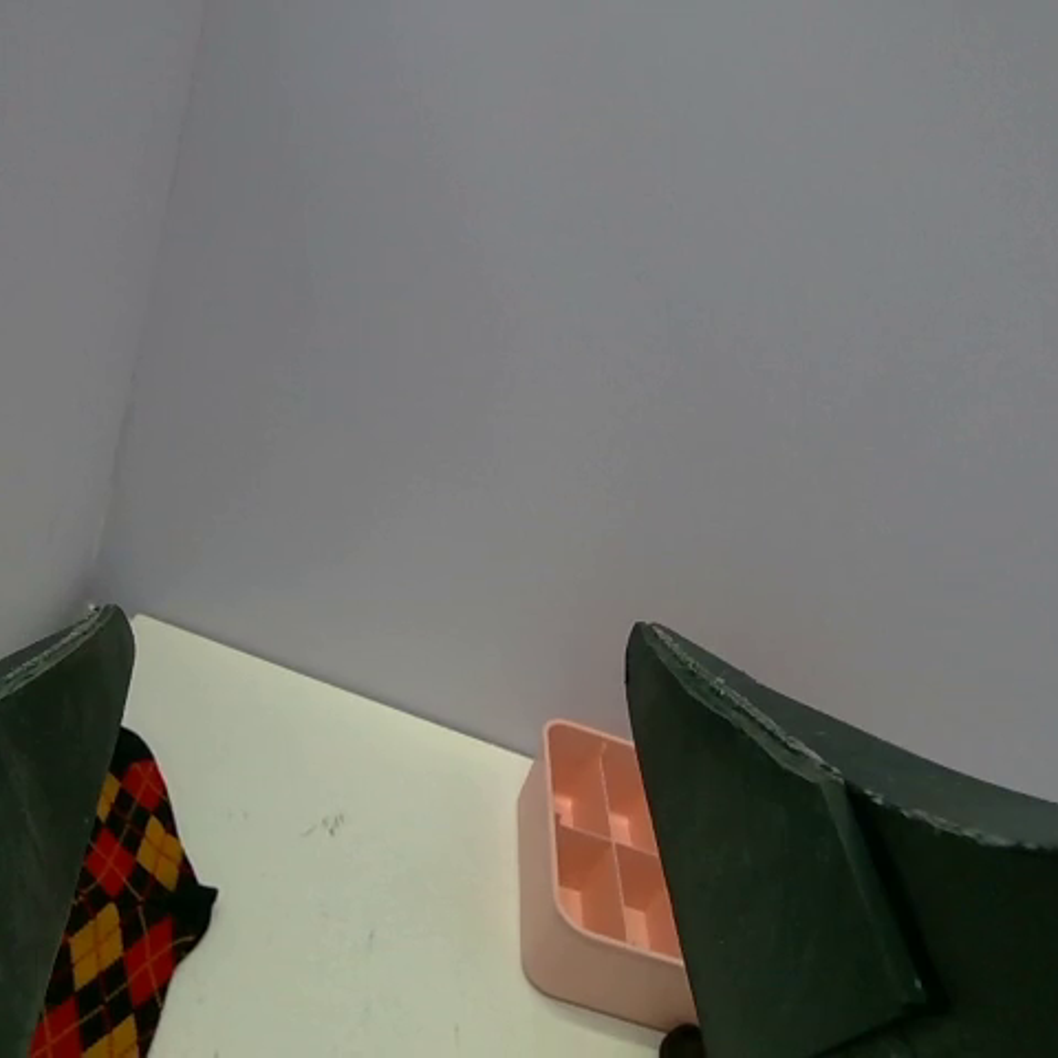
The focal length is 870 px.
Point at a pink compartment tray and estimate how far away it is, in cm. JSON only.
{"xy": [602, 953], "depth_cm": 59.4}
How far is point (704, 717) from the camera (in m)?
0.111
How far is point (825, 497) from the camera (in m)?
0.702
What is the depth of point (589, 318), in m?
0.667
